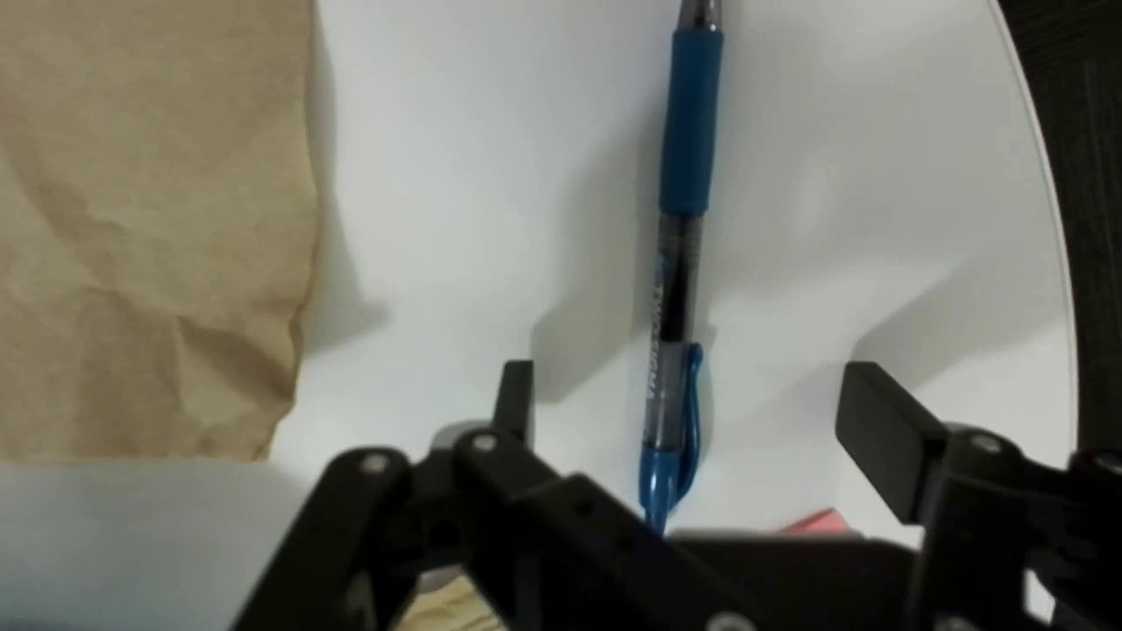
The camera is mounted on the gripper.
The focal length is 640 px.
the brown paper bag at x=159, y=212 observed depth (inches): 6.1
